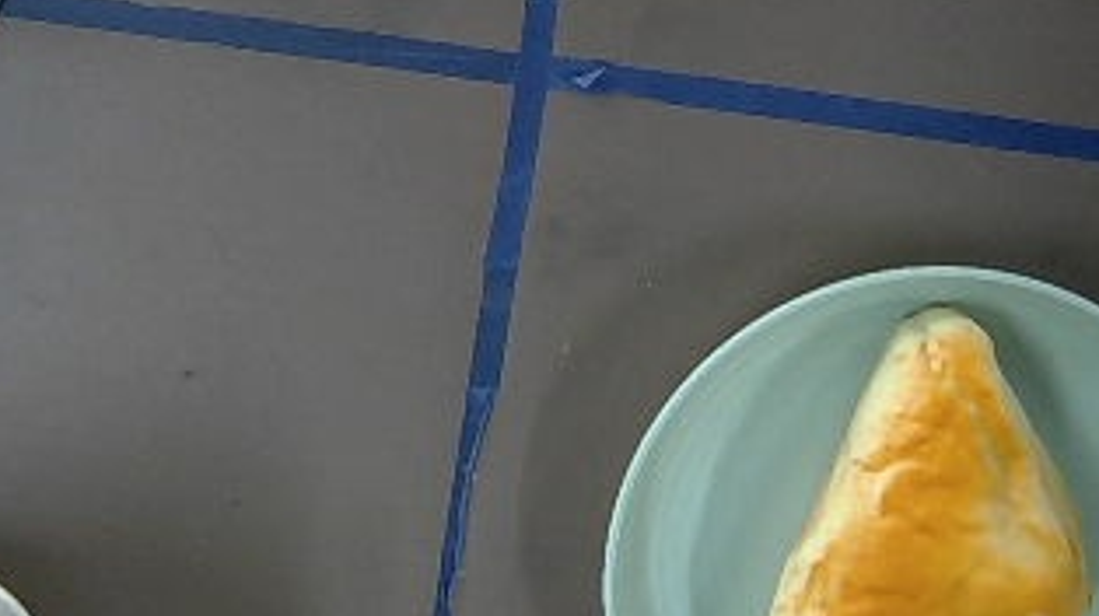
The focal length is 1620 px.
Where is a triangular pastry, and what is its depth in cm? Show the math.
Position in the image: (936, 575)
Edges: (782, 582), (1049, 458)
Size in the image = sqrt((1049 - 782)^2 + (582 - 458)^2) = 294 px
Physical size: about 8.7 cm
Depth = focal length * physical size / size in the image = 1620 * 8.7 / 294 = 47.9 cm
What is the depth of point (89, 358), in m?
0.509
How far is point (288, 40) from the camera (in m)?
0.495
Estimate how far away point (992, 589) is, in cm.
46.5
